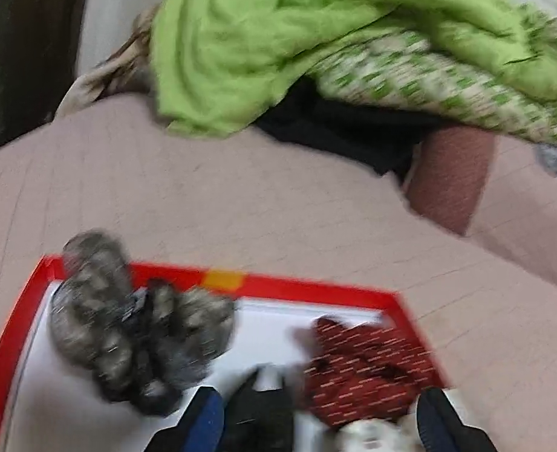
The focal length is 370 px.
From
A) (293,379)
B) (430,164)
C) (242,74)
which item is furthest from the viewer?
(430,164)

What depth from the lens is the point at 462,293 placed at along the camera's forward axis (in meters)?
0.359

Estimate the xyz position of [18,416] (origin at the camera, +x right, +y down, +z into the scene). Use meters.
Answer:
(-0.139, 0.087, 0.138)

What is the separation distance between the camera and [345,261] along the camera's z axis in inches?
13.68

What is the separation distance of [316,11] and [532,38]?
38.5 cm

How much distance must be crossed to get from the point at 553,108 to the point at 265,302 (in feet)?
1.807

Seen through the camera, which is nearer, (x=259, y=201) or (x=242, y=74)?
(x=259, y=201)

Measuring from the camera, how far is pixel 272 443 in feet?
0.468

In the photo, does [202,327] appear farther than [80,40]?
No

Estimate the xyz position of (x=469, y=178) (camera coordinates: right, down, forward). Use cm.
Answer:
(27.9, -8.1, 50.3)

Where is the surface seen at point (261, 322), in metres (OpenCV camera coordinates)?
(-0.012, 0.063, 0.238)

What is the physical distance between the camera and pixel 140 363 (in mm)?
146

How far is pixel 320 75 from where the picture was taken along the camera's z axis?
0.540m

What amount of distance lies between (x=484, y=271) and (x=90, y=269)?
44.6 centimetres

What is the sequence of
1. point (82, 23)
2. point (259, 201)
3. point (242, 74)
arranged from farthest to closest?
point (82, 23) → point (242, 74) → point (259, 201)

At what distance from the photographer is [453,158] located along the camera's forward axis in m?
0.513

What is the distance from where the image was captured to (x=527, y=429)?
213mm

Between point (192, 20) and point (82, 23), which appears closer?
point (192, 20)

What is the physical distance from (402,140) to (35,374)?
0.557 metres

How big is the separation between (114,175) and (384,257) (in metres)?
0.302

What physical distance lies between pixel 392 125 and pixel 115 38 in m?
0.790

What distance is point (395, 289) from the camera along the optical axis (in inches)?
12.99

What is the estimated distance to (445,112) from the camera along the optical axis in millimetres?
501
